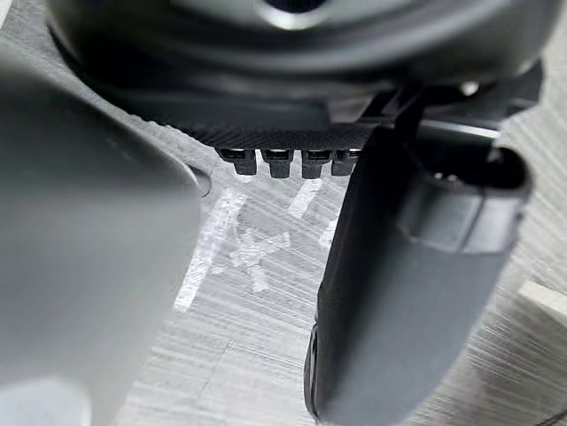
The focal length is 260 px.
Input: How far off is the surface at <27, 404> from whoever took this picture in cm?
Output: About 10.1 centimeters.
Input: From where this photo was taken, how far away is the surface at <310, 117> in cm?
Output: About 6.1 centimeters.
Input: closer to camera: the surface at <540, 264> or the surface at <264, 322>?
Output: The surface at <264, 322>.
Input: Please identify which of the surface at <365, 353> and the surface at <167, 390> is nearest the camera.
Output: The surface at <365, 353>.
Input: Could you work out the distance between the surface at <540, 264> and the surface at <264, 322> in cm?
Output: About 102.9 centimeters.
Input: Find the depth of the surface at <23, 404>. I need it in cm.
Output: About 10.0 centimeters.
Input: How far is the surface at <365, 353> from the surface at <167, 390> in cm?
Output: About 83.9 centimeters.
